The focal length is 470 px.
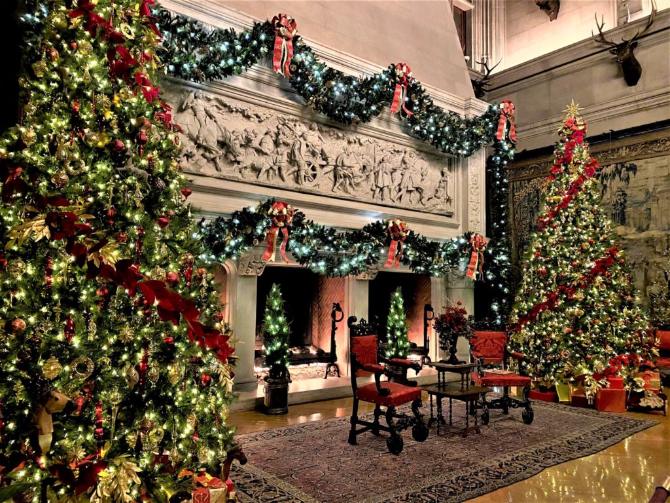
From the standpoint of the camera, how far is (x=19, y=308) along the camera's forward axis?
2.42m

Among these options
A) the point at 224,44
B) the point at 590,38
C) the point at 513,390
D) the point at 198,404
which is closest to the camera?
the point at 198,404

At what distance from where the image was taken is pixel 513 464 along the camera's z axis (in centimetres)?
417

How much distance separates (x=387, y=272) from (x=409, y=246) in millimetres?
1810

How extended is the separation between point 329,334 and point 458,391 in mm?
3787

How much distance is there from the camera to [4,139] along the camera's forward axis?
2.59m

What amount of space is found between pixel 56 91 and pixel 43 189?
624mm

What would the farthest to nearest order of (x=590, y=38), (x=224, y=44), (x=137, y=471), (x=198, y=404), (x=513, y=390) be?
(x=590, y=38) > (x=513, y=390) > (x=224, y=44) > (x=198, y=404) > (x=137, y=471)

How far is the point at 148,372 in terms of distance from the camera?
9.20 ft

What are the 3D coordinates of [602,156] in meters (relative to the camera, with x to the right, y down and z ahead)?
(5.80, -2.05, 10.30)

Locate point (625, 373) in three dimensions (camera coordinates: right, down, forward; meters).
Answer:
(4.07, 1.71, 6.64)

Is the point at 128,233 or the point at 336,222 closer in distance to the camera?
the point at 128,233

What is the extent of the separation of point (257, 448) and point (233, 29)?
5.23 m

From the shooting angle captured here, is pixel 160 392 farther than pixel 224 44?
No

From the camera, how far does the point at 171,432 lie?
9.28ft

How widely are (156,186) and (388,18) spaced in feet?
25.1

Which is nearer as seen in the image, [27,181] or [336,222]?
[27,181]

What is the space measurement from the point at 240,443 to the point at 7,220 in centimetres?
315

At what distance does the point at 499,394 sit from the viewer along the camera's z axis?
729 centimetres

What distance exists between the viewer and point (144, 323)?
282 centimetres

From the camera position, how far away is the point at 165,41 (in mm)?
5641

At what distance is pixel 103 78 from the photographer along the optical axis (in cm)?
290

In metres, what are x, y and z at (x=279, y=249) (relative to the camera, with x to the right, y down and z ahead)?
(-0.80, -0.03, 6.89)
